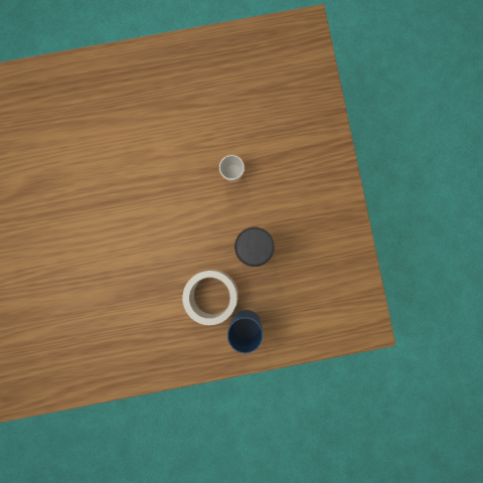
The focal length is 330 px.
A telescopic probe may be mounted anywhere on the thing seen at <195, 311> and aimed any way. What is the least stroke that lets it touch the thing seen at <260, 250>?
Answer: approx. 4.1 centimeters
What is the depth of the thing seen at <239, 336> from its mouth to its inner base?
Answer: approx. 9.2 centimeters
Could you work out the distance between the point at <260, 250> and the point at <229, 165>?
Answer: approx. 21.9 centimeters
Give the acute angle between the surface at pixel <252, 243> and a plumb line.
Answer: approx. 90 deg
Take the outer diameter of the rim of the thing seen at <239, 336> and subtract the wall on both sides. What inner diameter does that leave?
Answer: approx. 5.7 centimeters
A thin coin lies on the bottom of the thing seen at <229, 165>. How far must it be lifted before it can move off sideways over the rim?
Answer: approx. 4.0 centimeters
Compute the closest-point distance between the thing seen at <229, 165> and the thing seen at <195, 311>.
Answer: approx. 17.5 centimeters
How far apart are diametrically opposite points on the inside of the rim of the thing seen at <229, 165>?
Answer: approx. 4.4 centimeters
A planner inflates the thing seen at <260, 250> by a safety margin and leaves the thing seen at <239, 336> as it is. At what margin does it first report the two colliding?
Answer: approx. 8.7 centimeters
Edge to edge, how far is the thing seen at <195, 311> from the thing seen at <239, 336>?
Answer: approx. 0.9 centimeters
